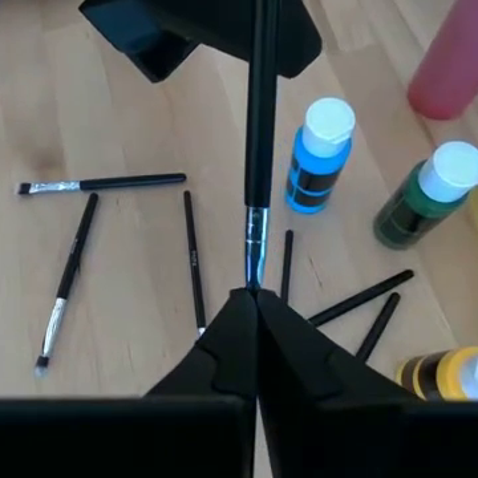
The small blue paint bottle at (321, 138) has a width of 3 cm.
